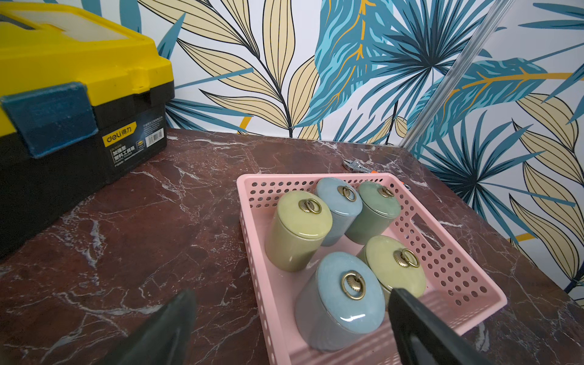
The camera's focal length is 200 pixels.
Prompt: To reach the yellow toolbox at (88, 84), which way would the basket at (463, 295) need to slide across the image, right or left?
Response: Left

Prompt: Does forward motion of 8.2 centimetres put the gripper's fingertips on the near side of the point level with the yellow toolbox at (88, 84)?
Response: Yes

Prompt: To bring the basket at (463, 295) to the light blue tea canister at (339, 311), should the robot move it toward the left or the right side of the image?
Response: Left

